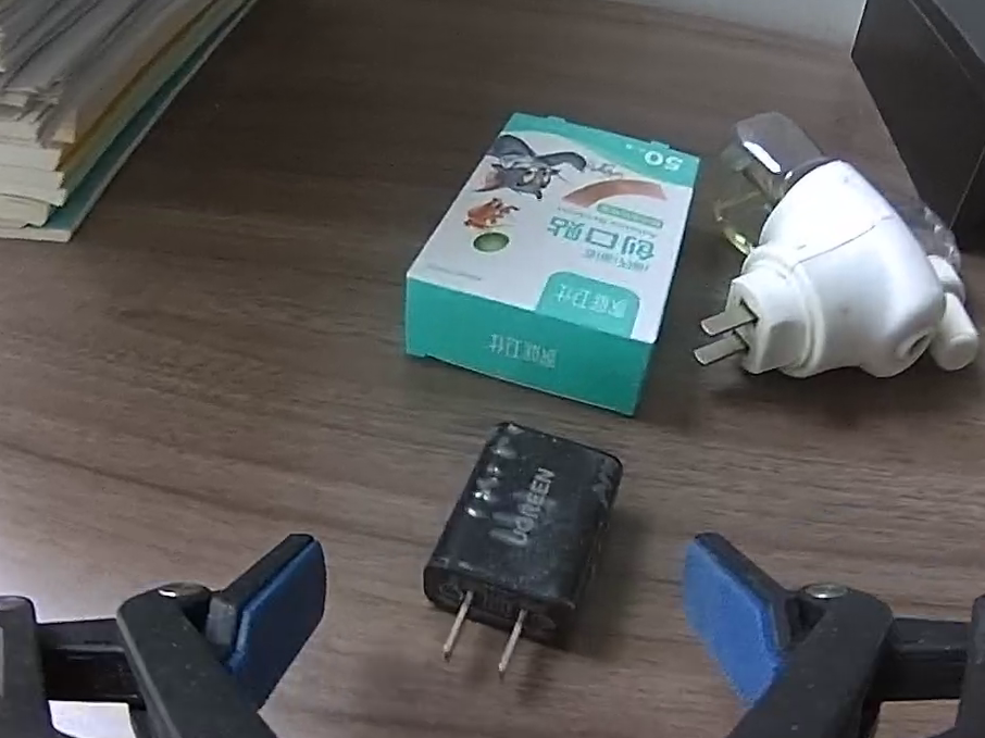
**Question:** Need depth of the black charger from the camera. Measure in cm. A rough figure will do.
**Answer:** 18 centimeters

**Question:** Measure the width of the teal plaster box from the image. Measure in cm. A rough figure will do.
**Answer:** 7 centimeters

**Question:** depth of the teal plaster box
Measure in cm. A rough figure will do.
**Answer:** 23 centimeters

**Question:** Along the viewing direction, how far away is the wooden desk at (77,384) (cm)? A rough figure will do.
**Answer:** 23 centimeters

